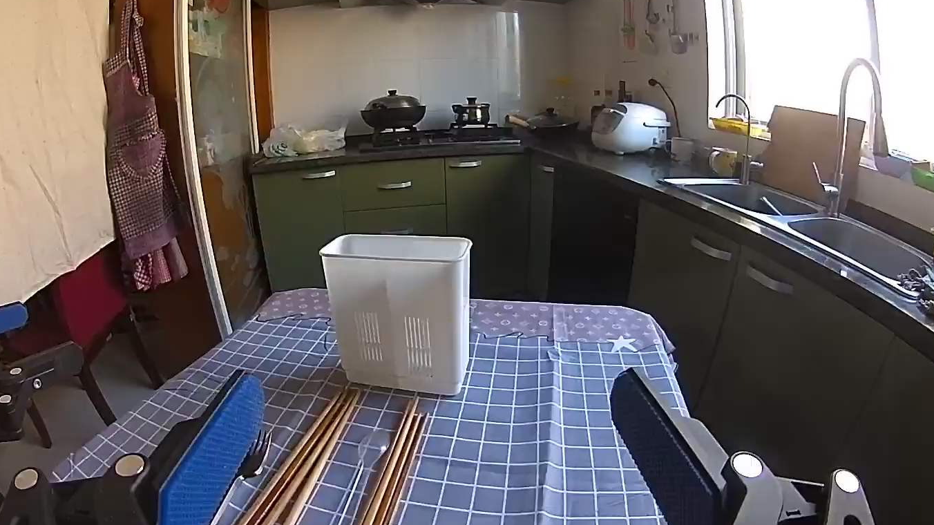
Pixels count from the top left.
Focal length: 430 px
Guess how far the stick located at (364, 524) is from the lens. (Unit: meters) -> Its depth is about 0.281 meters.
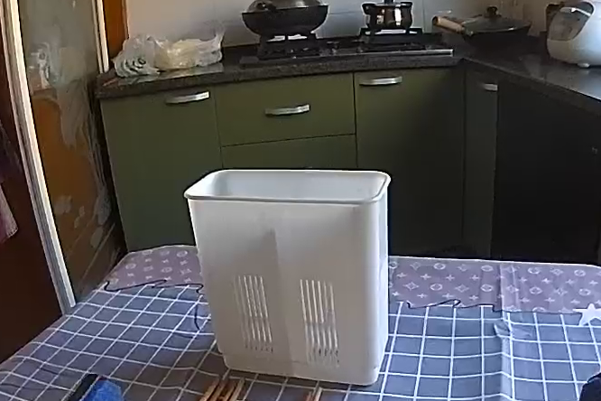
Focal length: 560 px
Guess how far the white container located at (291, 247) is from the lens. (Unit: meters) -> Its depth is about 0.386 meters.
